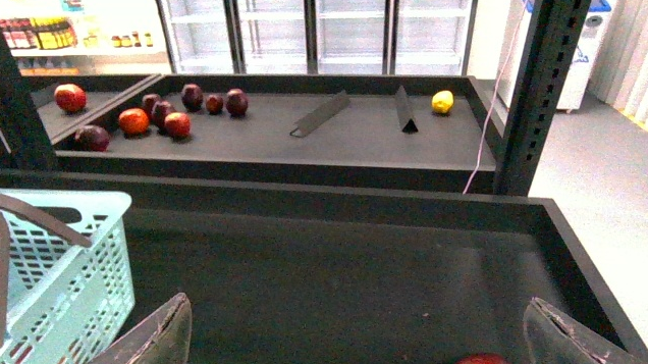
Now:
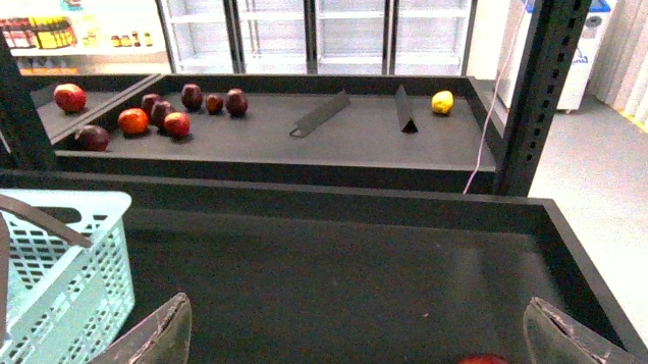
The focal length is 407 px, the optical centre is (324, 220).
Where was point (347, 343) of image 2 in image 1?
[347, 342]
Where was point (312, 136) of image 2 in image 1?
[312, 135]
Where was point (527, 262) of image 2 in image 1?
[527, 262]
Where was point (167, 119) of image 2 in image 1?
[167, 119]
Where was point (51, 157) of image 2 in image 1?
[51, 157]
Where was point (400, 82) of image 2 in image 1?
[400, 81]
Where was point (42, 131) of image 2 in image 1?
[42, 131]
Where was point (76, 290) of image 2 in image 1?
[76, 290]
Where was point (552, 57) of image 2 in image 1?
[552, 56]
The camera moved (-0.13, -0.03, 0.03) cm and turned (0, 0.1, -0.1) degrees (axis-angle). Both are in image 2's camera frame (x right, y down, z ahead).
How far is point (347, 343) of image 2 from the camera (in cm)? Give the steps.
Same point in image 1: (347, 342)
Lens distortion: small
Without the rotation = (347, 342) rotated by (0, -0.1, 0.1) degrees = (346, 342)
Disparity in x = 346 - 347 = -1 px, too small to triangulate
Depth: about 57.8 cm
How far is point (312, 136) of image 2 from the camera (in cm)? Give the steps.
Same point in image 1: (312, 135)
Lens distortion: small
Without the rotation = (312, 135) rotated by (0, -0.1, 0.1) degrees = (311, 135)
Disparity in x = 311 - 312 = -1 px, too small to triangulate
Depth: about 119.7 cm
